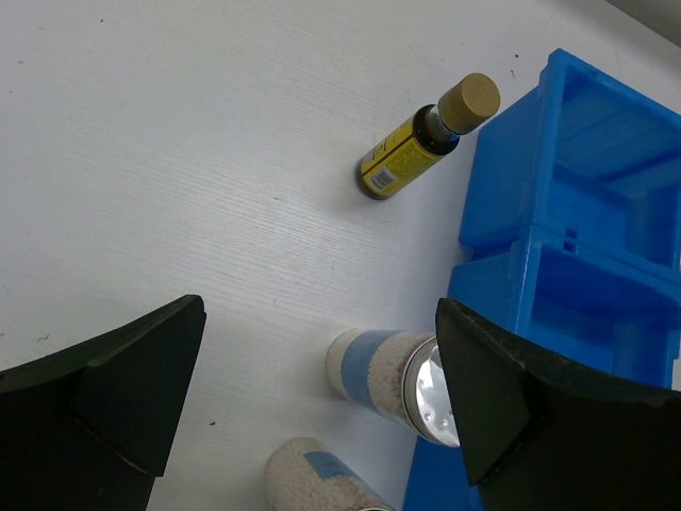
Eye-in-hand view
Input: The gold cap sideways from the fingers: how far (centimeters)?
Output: right by 8.2 cm
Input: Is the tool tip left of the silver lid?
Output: yes
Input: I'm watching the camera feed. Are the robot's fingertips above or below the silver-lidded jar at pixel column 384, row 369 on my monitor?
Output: above
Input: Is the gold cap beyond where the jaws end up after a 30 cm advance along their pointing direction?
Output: no
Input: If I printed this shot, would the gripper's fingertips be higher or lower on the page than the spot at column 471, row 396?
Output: higher
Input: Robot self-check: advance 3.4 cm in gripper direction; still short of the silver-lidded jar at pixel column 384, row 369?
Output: no
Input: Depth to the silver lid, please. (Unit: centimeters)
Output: 20.8 cm
